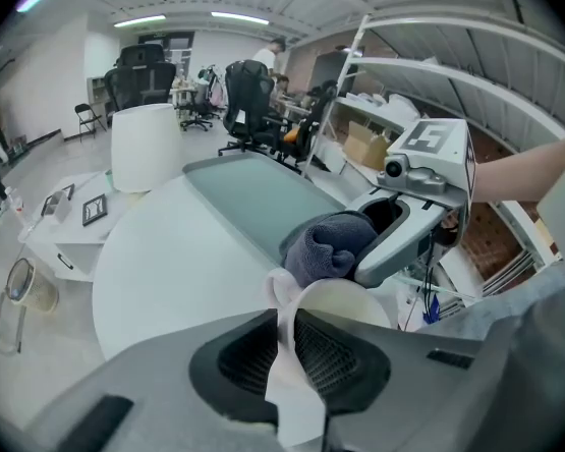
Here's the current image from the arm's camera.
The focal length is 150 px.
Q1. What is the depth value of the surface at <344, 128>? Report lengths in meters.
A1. 1.873 m.

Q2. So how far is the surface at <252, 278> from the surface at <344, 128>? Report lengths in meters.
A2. 2.383 m.

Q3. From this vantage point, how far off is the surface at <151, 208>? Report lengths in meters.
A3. 0.215 m.

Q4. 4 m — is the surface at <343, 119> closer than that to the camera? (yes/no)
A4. Yes.

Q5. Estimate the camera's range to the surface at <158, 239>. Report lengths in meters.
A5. 0.184 m.

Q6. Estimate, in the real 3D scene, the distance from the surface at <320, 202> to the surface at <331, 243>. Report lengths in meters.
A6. 0.260 m.

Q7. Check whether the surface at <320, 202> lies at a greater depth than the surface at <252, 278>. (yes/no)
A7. Yes.

